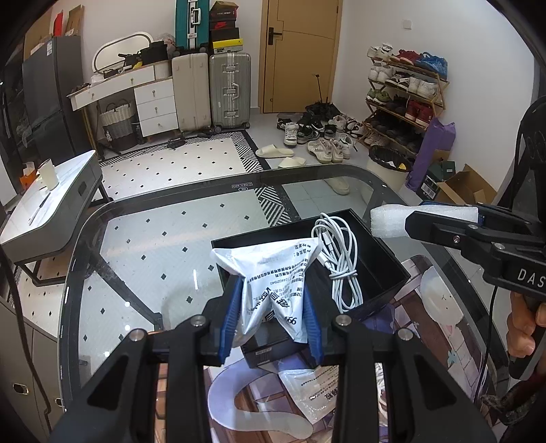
Estimate the distance from the camera to the spot at [292, 397]. In inches, please. Leave out the unit.

6.0

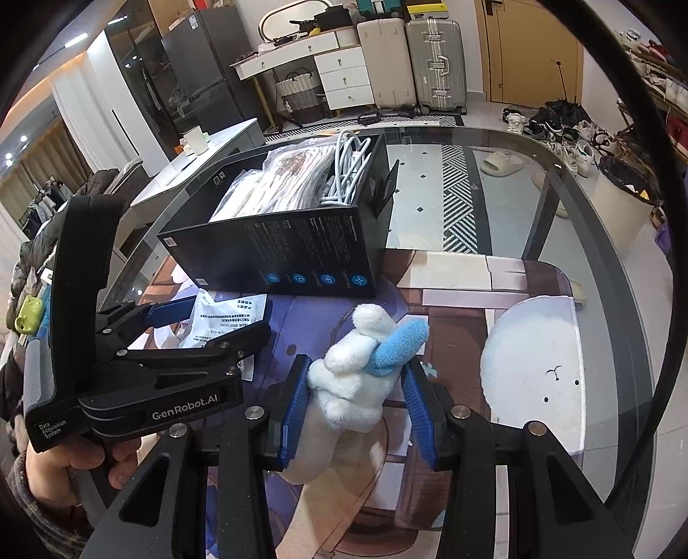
Estimate the distance from the camera to the spot at [214, 331]. In inches, please. Leave out the unit.

5.9

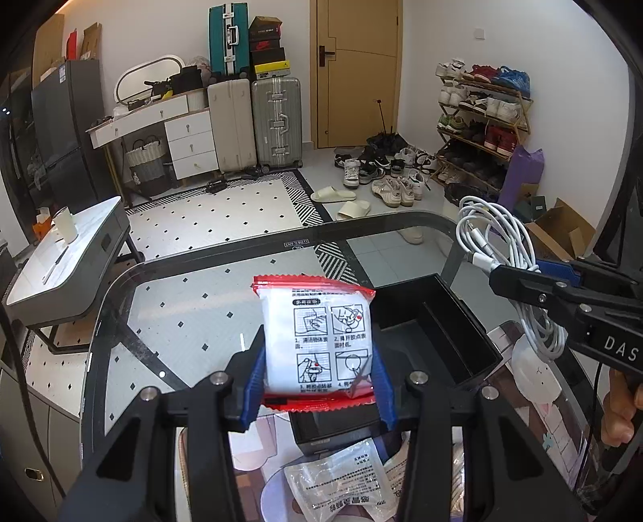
Estimate the distance from the camera to the spot at [277, 344]. In inches, please. Leave out the unit.

3.8

